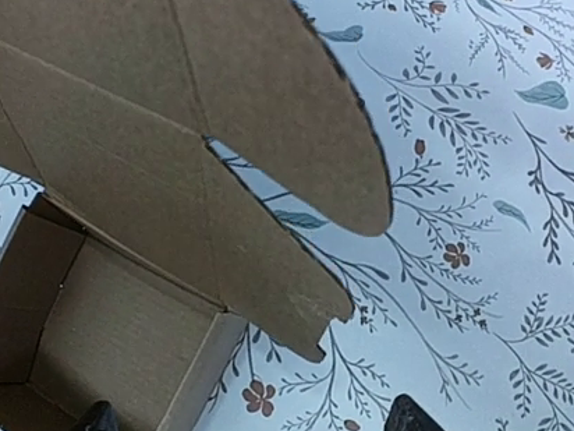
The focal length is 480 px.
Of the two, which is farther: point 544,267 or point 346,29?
point 346,29

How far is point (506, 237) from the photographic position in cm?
23.4

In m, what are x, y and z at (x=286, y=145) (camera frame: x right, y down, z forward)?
(0.000, -0.011, 0.076)

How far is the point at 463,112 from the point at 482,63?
38 mm

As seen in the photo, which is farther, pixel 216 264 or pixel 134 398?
pixel 134 398

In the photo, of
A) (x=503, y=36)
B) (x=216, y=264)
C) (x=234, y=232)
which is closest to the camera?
(x=234, y=232)

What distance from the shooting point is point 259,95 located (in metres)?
0.07

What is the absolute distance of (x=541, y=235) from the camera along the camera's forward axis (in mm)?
231

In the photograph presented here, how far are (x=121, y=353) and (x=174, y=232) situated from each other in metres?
0.13

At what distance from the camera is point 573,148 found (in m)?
0.24

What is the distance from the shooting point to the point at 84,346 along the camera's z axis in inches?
9.62

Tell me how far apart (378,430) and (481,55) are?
0.22 meters

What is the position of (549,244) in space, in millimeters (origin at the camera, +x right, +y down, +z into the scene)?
(141, 18, 229)

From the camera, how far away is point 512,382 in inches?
8.40

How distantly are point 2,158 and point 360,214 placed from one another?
0.617ft

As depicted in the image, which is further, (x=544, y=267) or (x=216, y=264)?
(x=544, y=267)

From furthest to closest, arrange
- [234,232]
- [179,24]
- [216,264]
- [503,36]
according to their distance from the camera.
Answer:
1. [503,36]
2. [216,264]
3. [234,232]
4. [179,24]

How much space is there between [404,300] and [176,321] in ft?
0.39

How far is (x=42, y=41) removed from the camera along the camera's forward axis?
0.322 ft

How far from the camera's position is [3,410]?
0.20 metres

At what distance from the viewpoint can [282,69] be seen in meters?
0.06

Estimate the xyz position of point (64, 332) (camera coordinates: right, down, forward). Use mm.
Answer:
(-126, 69, 247)

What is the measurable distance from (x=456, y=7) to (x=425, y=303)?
188 mm
